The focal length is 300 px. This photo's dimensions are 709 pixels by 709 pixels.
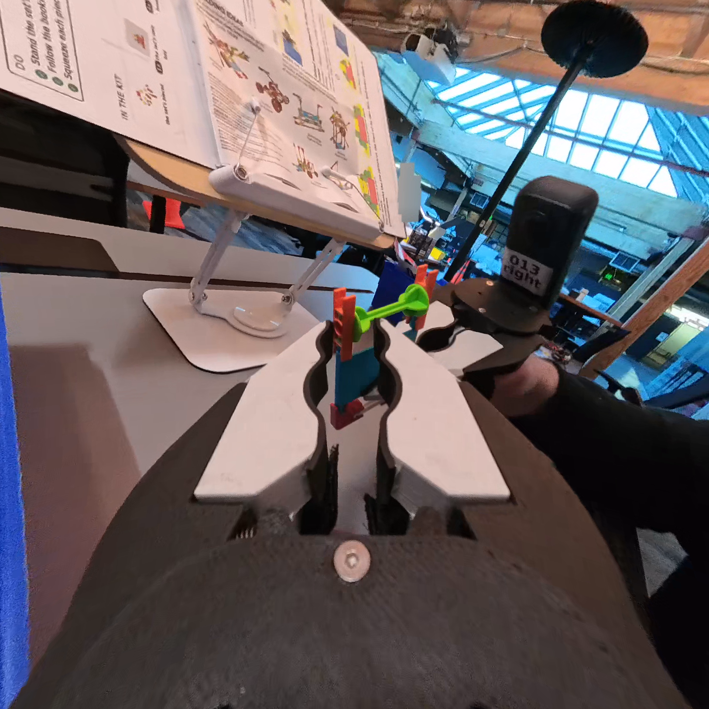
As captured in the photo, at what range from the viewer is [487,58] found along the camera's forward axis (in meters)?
3.621

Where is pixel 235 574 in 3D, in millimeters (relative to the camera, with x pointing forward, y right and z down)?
(48, -19, 35)

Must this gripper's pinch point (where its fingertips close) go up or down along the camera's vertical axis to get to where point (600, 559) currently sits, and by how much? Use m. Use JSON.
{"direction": "down", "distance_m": 0.052}

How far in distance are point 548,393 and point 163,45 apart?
43.0 centimetres

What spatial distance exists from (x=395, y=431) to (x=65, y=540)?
0.634 ft

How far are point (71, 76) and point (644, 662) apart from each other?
0.322 meters

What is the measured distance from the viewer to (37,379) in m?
0.217

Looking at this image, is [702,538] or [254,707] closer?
[254,707]

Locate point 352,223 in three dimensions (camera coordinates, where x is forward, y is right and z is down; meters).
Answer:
(0.337, -0.002, -0.148)

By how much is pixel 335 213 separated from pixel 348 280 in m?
0.464

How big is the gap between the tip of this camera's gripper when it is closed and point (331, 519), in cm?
15.8

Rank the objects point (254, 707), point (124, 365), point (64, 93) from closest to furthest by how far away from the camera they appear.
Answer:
point (254, 707), point (64, 93), point (124, 365)

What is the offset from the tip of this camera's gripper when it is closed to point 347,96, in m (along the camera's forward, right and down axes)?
(0.236, -0.009, -0.320)

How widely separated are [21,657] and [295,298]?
1.374ft

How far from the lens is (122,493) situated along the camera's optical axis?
0.181 metres

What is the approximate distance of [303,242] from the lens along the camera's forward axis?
9.308 ft

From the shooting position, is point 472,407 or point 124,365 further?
point 124,365

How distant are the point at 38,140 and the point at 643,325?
4448 mm

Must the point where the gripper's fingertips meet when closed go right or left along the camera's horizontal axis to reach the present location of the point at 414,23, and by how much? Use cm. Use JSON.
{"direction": "right", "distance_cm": 82.3}

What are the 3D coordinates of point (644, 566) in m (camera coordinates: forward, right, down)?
(0.762, 0.744, 0.544)

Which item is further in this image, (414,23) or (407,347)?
(414,23)

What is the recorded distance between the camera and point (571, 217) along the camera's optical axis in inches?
6.91

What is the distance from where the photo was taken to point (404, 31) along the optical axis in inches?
163.13

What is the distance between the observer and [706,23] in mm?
2422

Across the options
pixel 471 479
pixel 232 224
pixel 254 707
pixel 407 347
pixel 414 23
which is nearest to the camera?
pixel 254 707

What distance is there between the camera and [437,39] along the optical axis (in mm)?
3587

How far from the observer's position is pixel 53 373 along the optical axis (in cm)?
22.6
